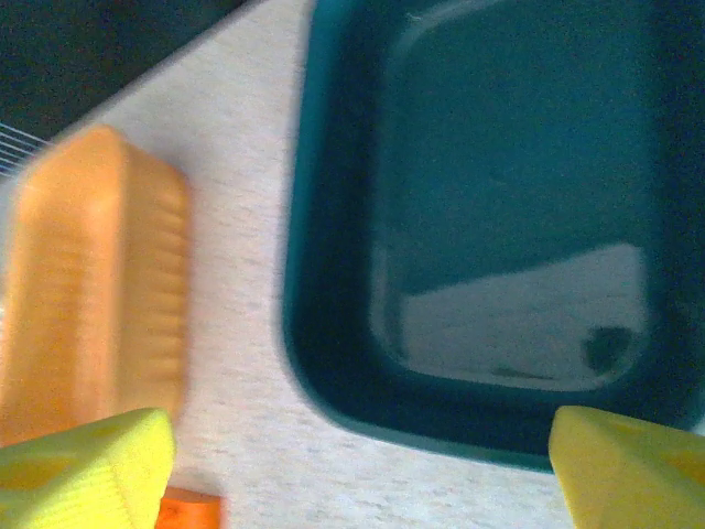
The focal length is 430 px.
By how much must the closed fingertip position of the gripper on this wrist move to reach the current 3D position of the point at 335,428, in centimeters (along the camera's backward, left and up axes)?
(-15.5, 1.2, -5.7)

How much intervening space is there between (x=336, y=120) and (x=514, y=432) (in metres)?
0.172

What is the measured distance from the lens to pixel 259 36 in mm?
339

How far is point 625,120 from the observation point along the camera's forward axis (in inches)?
7.72

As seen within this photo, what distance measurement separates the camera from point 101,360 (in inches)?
14.54

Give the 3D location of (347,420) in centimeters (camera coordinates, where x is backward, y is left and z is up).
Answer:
(-17.3, 0.3, -6.1)

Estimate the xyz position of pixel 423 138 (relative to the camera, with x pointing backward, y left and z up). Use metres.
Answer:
(-0.248, -0.040, 0.075)

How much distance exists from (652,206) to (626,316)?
0.049 meters

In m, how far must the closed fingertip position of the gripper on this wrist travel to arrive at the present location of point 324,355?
0.113

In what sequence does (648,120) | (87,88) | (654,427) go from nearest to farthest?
1. (654,427)
2. (648,120)
3. (87,88)

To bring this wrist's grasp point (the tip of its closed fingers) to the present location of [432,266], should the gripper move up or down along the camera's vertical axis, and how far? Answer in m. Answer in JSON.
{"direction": "up", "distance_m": 0.036}

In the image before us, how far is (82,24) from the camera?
1.179 feet

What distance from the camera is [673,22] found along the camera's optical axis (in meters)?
0.188

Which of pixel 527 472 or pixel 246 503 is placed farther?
pixel 246 503

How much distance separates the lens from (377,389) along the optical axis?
0.218m

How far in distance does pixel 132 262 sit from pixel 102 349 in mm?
133

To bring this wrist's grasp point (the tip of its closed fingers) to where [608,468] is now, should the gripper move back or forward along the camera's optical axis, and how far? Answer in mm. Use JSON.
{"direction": "back", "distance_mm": 20}

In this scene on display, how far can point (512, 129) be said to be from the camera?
22.2 centimetres

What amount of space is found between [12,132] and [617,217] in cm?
59.4

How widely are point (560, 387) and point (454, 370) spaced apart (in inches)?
1.94

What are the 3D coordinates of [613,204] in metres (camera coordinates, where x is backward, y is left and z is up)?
(-0.193, -0.117, 0.029)

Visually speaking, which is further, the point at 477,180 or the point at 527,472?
the point at 477,180

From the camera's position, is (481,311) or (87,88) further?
(87,88)

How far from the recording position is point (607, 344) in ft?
0.611

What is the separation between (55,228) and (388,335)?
0.338 m

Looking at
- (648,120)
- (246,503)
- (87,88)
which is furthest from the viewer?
(87,88)

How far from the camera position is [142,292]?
29.1cm
